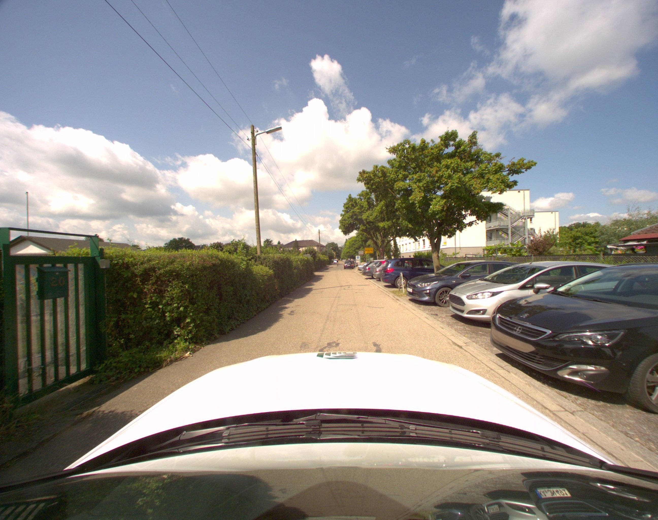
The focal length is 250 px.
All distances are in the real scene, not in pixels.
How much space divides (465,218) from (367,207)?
15866 mm

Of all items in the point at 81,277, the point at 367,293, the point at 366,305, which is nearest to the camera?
the point at 81,277

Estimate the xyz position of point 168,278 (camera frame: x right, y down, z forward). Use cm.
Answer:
(-290, 35, 434)

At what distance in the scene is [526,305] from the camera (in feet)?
11.4

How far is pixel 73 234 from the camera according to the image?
11.0ft

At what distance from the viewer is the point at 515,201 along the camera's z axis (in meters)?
39.3

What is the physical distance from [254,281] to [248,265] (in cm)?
84

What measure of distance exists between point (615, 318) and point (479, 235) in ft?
138

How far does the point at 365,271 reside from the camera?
19.8 m

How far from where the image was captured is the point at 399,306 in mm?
8048

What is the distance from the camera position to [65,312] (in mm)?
3310

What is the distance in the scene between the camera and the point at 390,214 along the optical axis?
13411mm

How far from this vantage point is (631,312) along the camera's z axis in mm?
2683

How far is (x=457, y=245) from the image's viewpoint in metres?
39.5

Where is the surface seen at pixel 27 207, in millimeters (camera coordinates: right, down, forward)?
(-19266, -3151, 15501)

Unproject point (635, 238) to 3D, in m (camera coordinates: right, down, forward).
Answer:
(10.71, -0.70, 8.74)

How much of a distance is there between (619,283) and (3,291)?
27.5ft

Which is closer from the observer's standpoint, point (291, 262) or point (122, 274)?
point (122, 274)

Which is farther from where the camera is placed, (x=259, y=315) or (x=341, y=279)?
(x=341, y=279)

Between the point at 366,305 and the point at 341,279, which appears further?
the point at 341,279

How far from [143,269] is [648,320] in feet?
21.7

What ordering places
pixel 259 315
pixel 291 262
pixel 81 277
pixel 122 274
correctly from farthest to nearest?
pixel 291 262 → pixel 259 315 → pixel 122 274 → pixel 81 277

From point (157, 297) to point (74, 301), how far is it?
965 mm
